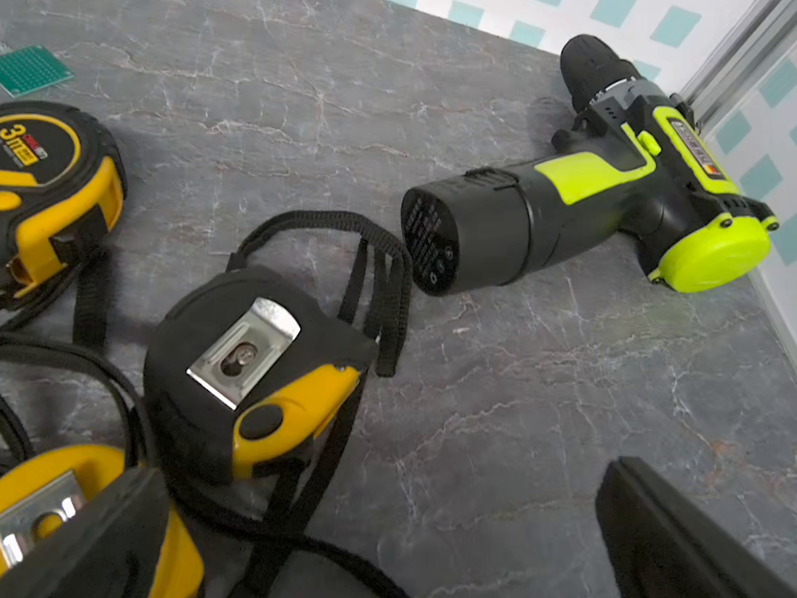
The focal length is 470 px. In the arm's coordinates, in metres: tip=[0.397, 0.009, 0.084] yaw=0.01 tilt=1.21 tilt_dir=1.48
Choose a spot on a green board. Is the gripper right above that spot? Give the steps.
Green board: at (28, 69)
Going straight down, the gripper lands at: (325, 568)
Offset right in the image ≈ -0.173 m
Offset up in the image ≈ 0.192 m
Image right, in the arm's axes = (cos(yaw), sin(yaw)) = (cos(0.01), sin(0.01)) = (1.000, 0.010)
Image up, in the arm's axes = (-sin(yaw), cos(yaw)) = (-0.010, 1.000)
Move = offset right × image right + offset up × image up = -0.173 × (1.000, 0.010) + 0.192 × (-0.010, 1.000) = (-0.175, 0.190) m
New position = tip + move = (0.397, 0.009) + (-0.175, 0.190) = (0.222, 0.199) m
Length of the move = √((-0.175)² + 0.190²) = 0.258 m
Lined up (within 0.02 m)? 0.258 ≥ 0.02, so no
